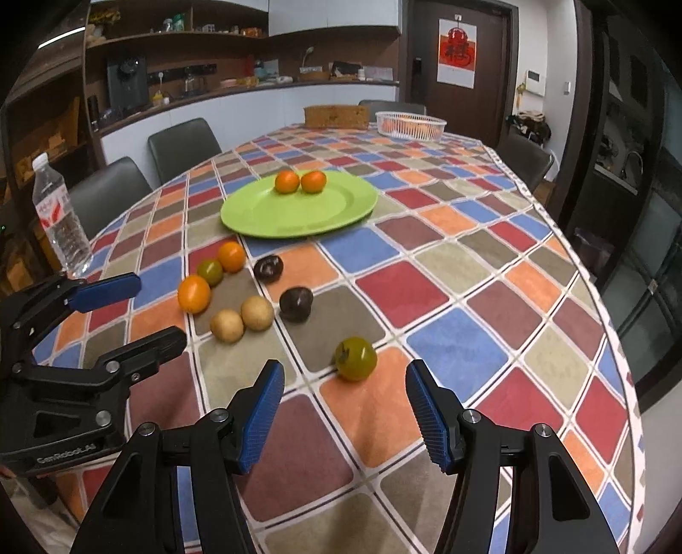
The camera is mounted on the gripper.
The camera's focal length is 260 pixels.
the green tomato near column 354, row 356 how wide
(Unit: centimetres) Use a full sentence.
Width-wise, the green tomato near column 354, row 356 comes in at 2.7cm.
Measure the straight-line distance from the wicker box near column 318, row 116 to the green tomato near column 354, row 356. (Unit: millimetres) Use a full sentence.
A straight line from the wicker box near column 318, row 116 to the green tomato near column 354, row 356 would be 1030mm long.
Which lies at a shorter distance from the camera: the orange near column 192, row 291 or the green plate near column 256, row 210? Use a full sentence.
The orange near column 192, row 291 and the green plate near column 256, row 210 differ in depth, and the closer of them is the orange.
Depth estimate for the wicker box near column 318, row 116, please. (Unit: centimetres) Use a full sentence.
Measured from the camera, the wicker box near column 318, row 116 is 86.8cm away.
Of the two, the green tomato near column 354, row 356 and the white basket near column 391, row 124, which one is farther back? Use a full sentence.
Of the green tomato near column 354, row 356 and the white basket near column 391, row 124, the more remote from the camera is the white basket.
